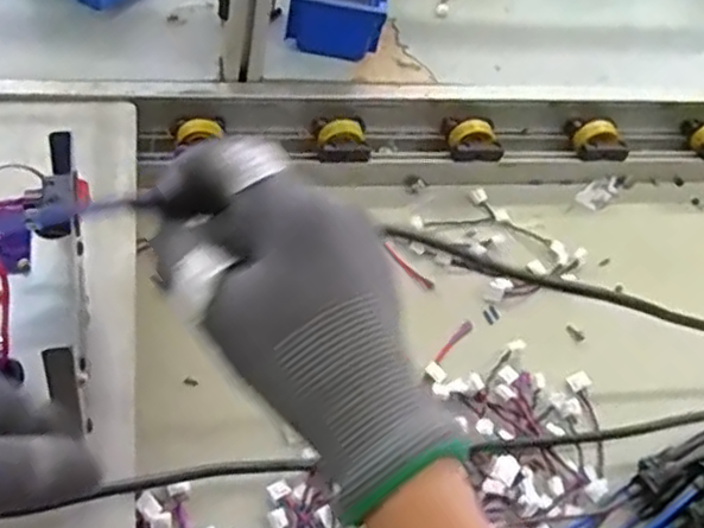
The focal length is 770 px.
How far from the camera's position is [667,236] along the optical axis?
34.72 inches

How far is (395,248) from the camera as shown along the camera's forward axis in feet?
2.56

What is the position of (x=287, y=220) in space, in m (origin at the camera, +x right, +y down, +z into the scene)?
(-0.024, -0.017, 0.287)

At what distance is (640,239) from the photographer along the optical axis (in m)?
0.87

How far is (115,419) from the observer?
21.90 inches

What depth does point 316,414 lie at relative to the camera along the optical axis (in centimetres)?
27.6

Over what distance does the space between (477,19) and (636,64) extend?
0.697ft

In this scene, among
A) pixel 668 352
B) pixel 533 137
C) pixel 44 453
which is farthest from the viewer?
pixel 533 137

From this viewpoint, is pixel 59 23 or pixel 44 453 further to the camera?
pixel 59 23

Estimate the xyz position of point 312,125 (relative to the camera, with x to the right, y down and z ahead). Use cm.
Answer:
(-4.2, -14.7, 80.1)

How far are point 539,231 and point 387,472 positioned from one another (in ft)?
1.96

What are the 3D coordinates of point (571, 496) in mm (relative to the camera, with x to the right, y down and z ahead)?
(168, 176, 654)

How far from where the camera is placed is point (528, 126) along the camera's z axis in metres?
0.88

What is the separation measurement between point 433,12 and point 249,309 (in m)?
0.73

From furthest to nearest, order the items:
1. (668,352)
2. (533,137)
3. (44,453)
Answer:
(533,137) > (668,352) > (44,453)

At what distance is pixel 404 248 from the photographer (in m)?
0.78

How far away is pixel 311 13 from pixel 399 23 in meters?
0.14

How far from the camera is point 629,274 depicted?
84.0 centimetres

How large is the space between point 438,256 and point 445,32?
289mm

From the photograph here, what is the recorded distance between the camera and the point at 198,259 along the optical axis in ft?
0.97

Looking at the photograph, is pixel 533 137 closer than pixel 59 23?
No

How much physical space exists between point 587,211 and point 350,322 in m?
0.65
